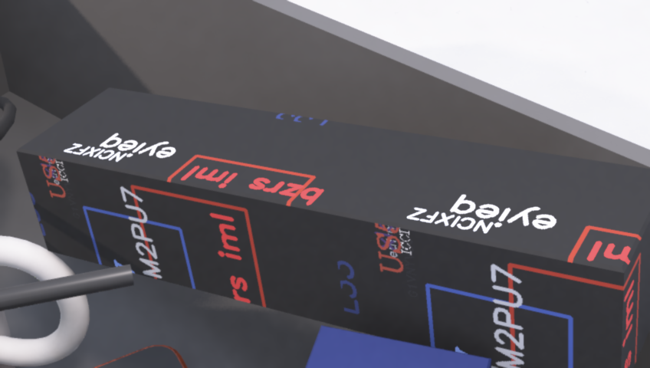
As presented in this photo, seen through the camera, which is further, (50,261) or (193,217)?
(50,261)

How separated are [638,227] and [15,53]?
35.5 centimetres

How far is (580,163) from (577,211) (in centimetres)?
2.3

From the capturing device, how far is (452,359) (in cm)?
25.7

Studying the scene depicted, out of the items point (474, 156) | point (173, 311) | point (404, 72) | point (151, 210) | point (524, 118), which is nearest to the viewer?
point (474, 156)

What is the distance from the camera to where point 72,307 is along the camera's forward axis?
348 millimetres

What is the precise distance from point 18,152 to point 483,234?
0.155 m

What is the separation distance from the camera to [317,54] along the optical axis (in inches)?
14.74

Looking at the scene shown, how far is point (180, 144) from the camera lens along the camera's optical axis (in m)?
0.310

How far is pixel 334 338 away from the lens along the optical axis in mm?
265

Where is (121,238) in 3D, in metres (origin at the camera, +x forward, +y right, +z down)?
(0.318, -0.063, 0.017)

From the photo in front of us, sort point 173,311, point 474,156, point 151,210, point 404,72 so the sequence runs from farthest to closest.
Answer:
point 173,311 > point 404,72 > point 151,210 > point 474,156

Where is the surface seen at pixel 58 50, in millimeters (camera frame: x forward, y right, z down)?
(480, -125, -63)

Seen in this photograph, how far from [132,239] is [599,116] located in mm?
298

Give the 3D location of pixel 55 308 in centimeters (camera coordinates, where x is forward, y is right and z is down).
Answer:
(41.9, -11.1, 5.1)

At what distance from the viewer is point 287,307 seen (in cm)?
29.5

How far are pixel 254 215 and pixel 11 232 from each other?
208 mm

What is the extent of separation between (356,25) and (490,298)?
0.355 meters

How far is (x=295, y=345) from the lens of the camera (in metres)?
0.407

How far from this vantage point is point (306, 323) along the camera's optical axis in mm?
415

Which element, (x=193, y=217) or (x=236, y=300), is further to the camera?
(x=236, y=300)

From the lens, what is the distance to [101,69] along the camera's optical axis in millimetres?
466

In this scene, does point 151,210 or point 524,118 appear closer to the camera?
point 151,210
